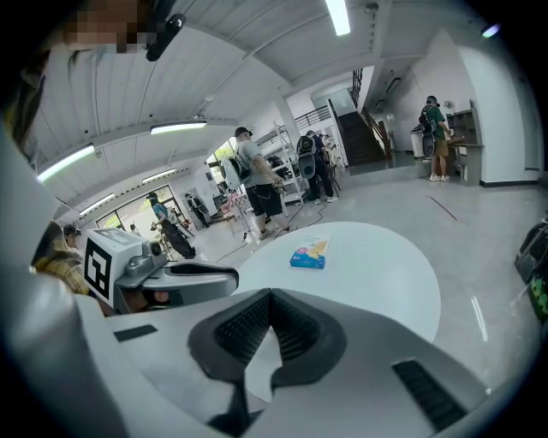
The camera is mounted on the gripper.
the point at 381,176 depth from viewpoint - 2.3 m
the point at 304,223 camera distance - 2.1 m
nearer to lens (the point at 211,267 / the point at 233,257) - the point at 211,267
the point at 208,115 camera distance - 2.3 m
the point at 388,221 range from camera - 1.3 m
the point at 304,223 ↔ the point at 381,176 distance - 2.2 m
